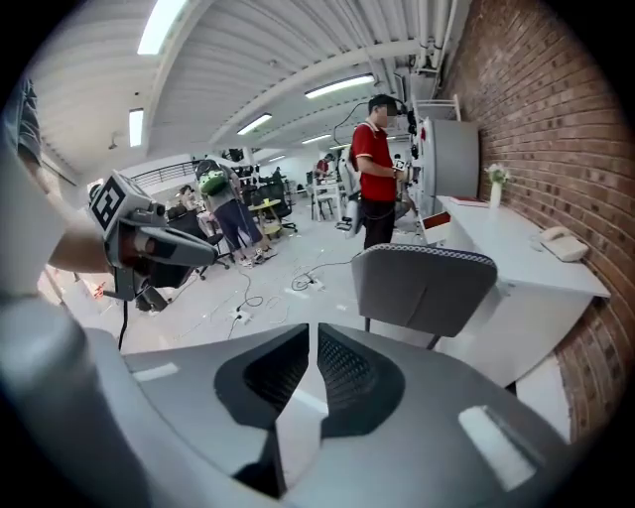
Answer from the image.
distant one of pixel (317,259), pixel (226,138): pixel (226,138)
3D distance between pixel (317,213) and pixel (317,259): 1.6 m
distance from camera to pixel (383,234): 1.1 m
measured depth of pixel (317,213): 3.2 m
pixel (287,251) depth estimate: 2.2 m
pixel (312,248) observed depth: 2.2 m
